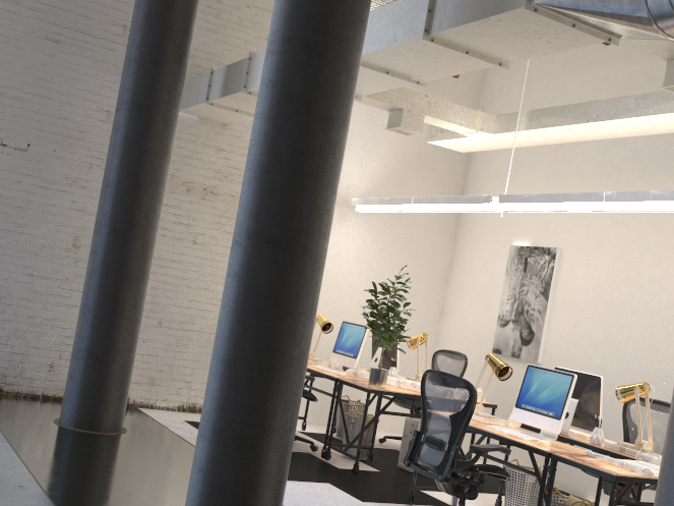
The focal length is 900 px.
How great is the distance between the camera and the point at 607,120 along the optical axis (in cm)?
685

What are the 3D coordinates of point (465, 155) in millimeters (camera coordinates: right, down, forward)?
(1526, -1161, 10823)

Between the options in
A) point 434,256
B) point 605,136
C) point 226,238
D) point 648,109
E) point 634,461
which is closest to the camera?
point 634,461

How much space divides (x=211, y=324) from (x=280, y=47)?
195 inches

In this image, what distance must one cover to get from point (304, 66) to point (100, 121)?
14.7 ft

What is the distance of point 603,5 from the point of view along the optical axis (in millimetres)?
4139

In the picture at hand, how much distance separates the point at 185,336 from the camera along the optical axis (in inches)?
363

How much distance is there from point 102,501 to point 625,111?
4.55 meters

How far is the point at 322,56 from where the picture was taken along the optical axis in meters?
4.78

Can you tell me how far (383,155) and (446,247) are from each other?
139 centimetres

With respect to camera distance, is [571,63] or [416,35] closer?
[416,35]

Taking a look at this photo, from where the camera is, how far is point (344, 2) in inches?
190

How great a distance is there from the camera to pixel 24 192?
8.39 m

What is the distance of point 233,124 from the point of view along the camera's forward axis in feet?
30.8

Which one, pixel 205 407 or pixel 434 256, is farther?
pixel 434 256

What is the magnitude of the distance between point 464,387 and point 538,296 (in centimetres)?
387

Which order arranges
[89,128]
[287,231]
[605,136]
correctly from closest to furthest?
[287,231] < [605,136] < [89,128]

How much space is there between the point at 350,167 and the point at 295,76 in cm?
531

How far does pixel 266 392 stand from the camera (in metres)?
4.70

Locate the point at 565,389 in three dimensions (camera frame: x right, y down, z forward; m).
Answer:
(1.54, 0.92, 6.09)

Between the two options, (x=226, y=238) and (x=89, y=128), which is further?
(x=226, y=238)

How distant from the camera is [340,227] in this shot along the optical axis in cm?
1004

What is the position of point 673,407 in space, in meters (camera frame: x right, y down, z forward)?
(0.86, 0.39, 2.30)
